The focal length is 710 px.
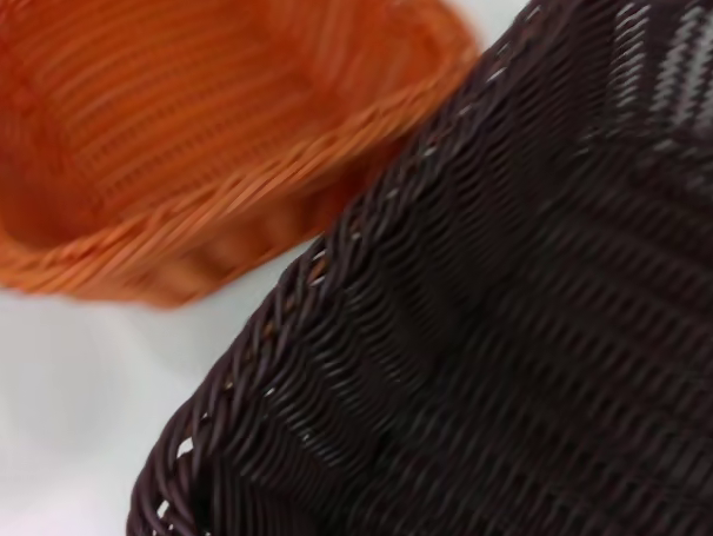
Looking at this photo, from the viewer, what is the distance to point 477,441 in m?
0.254

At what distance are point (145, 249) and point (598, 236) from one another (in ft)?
0.586

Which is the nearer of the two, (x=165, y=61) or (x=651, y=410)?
(x=651, y=410)

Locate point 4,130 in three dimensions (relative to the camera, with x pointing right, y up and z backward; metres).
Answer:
(-0.164, 0.064, -0.338)

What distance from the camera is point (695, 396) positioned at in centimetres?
25.6

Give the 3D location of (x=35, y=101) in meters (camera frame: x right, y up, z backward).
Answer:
(-0.158, 0.082, -0.359)

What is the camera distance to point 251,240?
273mm

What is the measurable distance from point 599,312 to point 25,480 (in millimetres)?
224

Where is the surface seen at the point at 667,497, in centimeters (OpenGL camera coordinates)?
(10.4, -7.7, -23.9)

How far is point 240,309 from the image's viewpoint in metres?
0.296

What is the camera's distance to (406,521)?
244mm

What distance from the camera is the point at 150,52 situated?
1.223 ft

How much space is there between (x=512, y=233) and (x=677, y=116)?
3.81 inches

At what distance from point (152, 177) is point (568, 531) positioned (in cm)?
22.9

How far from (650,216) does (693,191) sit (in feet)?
0.076

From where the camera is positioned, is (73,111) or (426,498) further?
(73,111)

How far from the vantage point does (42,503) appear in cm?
26.0

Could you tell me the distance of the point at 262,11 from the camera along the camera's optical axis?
0.379m

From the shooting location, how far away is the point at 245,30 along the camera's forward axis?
37.6 cm

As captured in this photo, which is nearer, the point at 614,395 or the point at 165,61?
the point at 614,395

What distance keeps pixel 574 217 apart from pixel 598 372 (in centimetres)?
6.8
